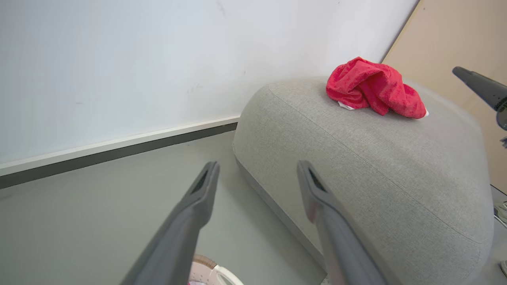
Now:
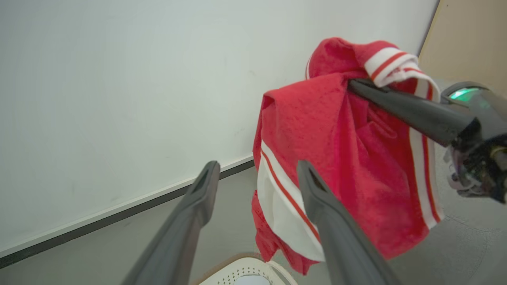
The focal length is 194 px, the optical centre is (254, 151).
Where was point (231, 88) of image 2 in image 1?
[190, 20]
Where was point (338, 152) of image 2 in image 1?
out of view
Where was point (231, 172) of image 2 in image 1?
[179, 139]
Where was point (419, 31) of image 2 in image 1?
[395, 26]
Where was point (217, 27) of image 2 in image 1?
out of view
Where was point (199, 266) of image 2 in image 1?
[116, 264]
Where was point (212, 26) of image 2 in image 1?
out of view
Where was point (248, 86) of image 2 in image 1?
[215, 25]
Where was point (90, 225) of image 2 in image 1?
out of view
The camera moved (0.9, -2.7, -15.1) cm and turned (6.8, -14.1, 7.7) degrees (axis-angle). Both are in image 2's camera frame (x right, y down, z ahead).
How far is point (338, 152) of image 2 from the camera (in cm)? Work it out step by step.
Match in image 1: out of view, so can't triangulate
Estimated depth ~ 15.8 cm
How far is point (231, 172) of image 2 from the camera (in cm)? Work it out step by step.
Match in image 1: (179, 139)
Lens distortion: small
With the camera's turn undone = (179, 139) rotated by (-6.8, 14.1, -7.7) degrees = (231, 169)
Disparity in y = 169 - 172 = -3 px, too small to triangulate
Estimated depth ~ 88.6 cm
